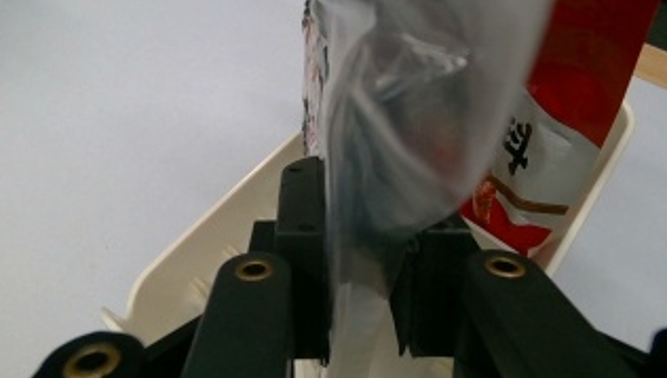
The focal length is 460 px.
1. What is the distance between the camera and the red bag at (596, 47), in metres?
The red bag at (596, 47) sits about 0.134 m away.
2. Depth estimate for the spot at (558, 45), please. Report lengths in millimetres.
Estimated at 141 mm.
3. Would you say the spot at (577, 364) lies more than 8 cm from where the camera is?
no
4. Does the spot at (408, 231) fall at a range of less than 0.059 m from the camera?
no
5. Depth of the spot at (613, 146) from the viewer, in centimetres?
I'd say 22.2 cm.
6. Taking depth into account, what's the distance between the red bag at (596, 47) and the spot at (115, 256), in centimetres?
Best guess: 26.3 cm.
